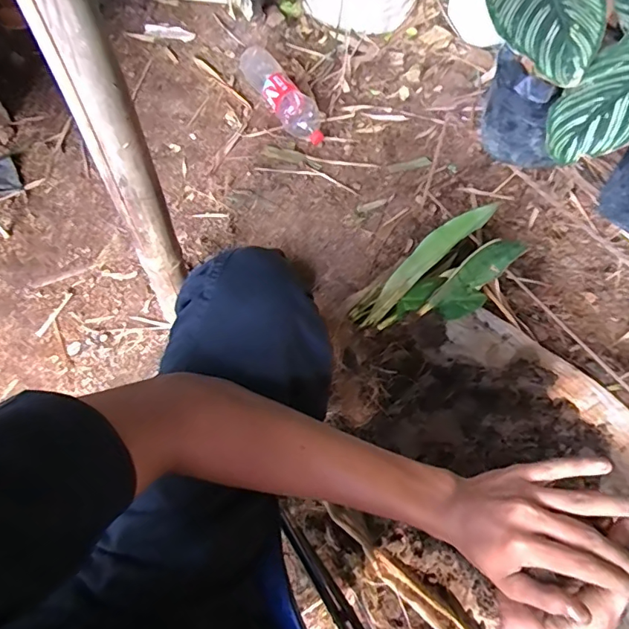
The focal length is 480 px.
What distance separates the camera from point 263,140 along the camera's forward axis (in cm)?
119.4

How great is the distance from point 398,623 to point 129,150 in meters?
0.749

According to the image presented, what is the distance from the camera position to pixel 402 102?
1242 millimetres

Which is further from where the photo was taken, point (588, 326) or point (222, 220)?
point (222, 220)

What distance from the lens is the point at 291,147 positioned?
3.888 feet

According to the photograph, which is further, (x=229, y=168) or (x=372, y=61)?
(x=372, y=61)

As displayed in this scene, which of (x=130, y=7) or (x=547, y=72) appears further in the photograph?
(x=130, y=7)

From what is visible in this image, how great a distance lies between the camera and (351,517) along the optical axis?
0.774 m

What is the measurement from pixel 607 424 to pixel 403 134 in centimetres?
78.4

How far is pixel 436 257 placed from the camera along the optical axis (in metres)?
0.940

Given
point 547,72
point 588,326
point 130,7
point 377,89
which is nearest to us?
point 547,72

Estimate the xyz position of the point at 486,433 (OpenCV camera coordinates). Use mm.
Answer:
(274, 189, 770)

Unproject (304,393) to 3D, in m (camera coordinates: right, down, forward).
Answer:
(-0.009, 0.075, 0.456)

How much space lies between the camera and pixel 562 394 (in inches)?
34.44

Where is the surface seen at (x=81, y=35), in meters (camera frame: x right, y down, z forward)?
(-0.204, -0.244, 0.423)

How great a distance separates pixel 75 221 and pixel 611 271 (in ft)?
3.817

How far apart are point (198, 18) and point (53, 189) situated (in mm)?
662

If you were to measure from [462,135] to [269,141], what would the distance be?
0.474 m

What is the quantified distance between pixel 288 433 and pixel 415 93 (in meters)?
1.125

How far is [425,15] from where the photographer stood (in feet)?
4.478

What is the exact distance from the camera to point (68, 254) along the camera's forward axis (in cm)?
102.2

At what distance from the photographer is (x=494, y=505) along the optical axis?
37.9 cm

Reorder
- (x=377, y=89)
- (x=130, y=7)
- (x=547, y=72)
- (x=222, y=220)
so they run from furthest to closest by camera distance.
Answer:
(x=130, y=7)
(x=377, y=89)
(x=222, y=220)
(x=547, y=72)
